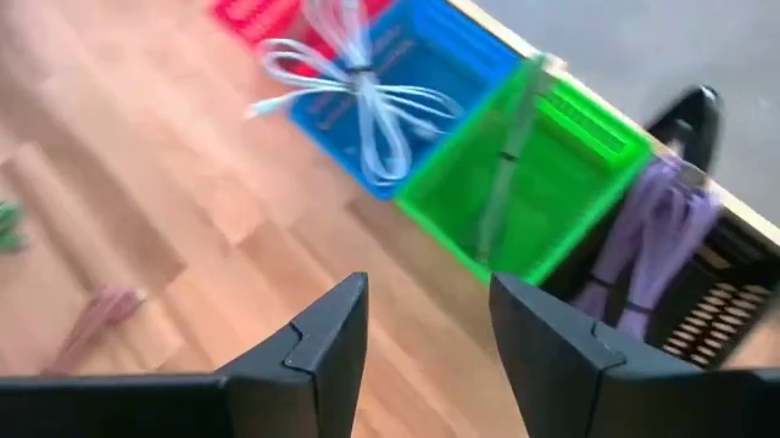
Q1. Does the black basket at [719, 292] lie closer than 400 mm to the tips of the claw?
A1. Yes

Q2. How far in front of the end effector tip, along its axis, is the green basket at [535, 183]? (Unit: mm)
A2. 226 mm

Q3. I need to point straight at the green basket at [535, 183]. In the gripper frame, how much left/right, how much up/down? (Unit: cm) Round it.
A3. Right 10 cm / down 3 cm

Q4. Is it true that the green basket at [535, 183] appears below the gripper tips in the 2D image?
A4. No

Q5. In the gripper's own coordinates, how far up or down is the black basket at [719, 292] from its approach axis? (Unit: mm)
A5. Down 84 mm

